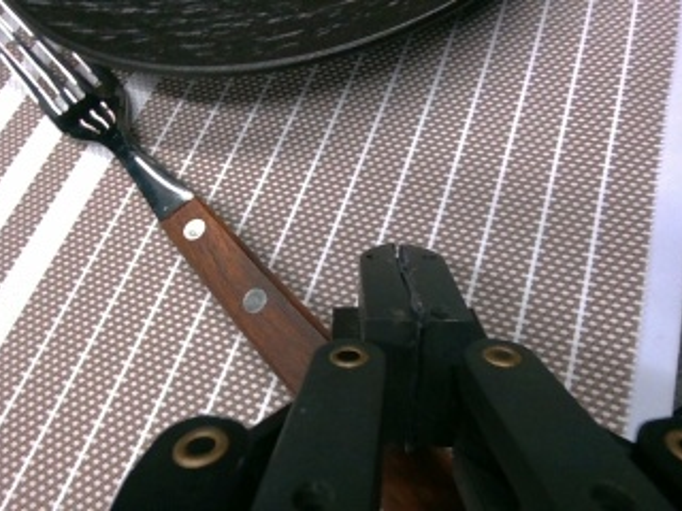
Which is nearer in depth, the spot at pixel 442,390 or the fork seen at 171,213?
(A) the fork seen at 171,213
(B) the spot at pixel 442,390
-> B
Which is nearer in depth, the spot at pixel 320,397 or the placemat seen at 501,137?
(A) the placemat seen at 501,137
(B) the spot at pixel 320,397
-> B
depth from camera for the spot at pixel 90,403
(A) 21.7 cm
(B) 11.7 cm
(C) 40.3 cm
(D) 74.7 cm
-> B
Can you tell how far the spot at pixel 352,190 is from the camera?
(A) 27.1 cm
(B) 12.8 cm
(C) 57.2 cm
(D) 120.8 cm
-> B
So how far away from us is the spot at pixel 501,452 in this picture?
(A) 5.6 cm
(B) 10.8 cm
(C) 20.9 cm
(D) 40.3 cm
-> A
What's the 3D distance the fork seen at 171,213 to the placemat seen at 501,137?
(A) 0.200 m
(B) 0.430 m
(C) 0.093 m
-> C
